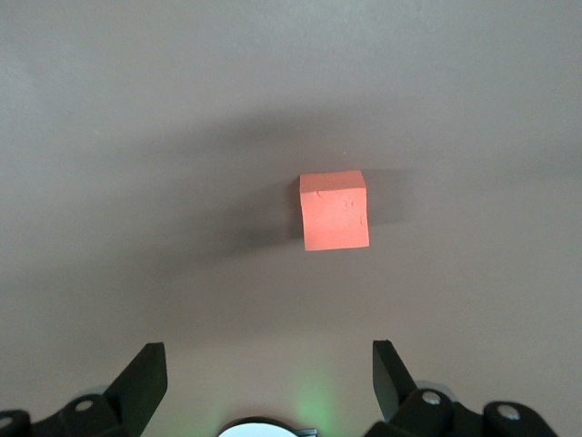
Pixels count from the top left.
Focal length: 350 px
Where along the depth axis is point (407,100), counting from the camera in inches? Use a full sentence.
From the lens, point (407,100) is about 13.1 inches away.

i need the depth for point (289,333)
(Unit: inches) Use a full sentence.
The camera's distance to point (289,333) comes out to 18.2 inches.

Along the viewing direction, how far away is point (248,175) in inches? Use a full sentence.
The picture puts point (248,175) at a depth of 14.6 inches.

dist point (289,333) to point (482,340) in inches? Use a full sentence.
The vector from point (289,333) to point (482,340) has a length of 9.9 inches.

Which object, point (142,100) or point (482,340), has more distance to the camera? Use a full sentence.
Between point (482,340) and point (142,100), the one that lies farther from the camera is point (482,340).

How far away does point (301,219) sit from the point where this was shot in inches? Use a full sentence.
Point (301,219) has a depth from the camera of 15.4 inches.

